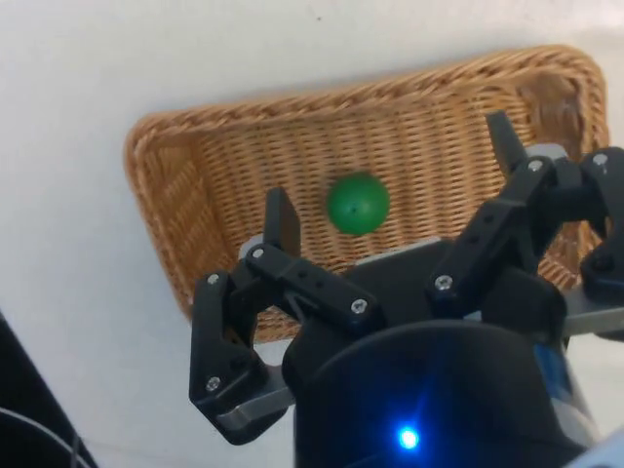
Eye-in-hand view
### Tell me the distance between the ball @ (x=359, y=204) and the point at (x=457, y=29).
12.7 centimetres.

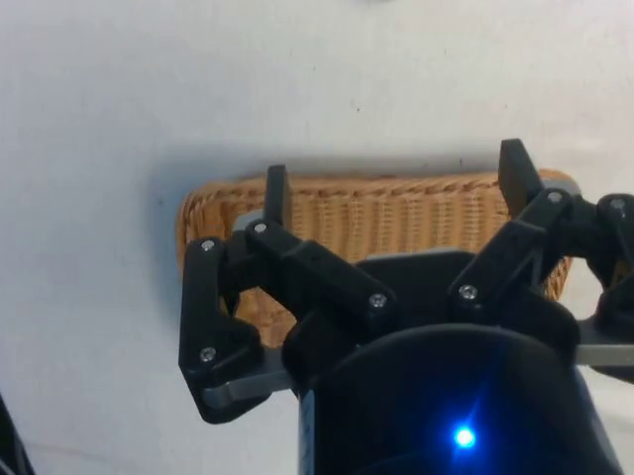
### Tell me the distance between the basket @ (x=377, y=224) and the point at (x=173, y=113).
18.1 centimetres.

